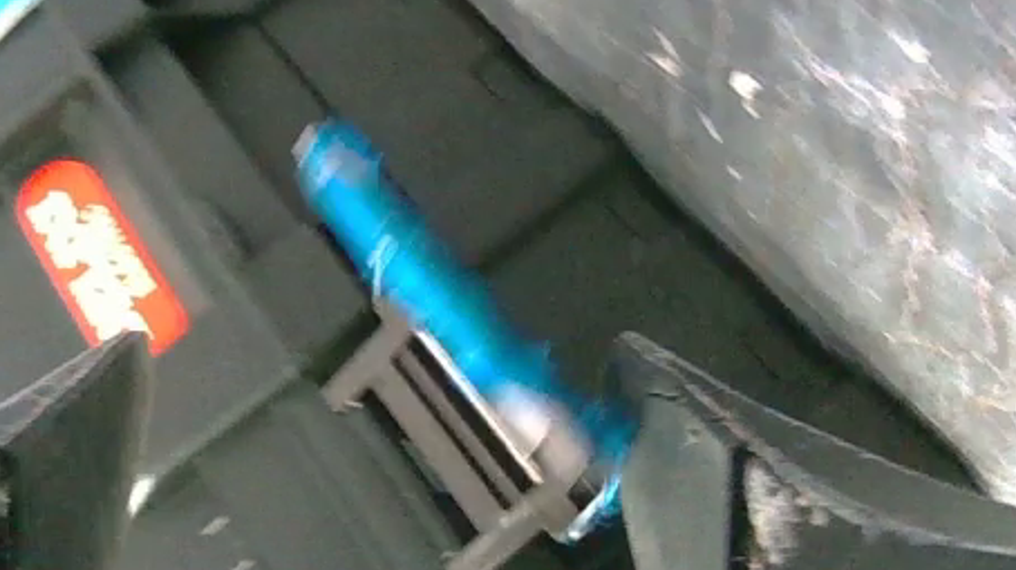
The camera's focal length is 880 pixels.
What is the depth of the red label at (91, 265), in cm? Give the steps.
True span ≈ 2.8 cm
Edges: (56, 288), (139, 235)
Span in the image = √((139 − 56)² + (288 − 235)²) = 98 px
Depth = focal length × true span ÷ span in the image = 880 × 2.8 ÷ 98 = 25.1 cm
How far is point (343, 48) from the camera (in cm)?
26.8
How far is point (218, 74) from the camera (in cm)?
26.1
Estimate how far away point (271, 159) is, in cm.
24.6
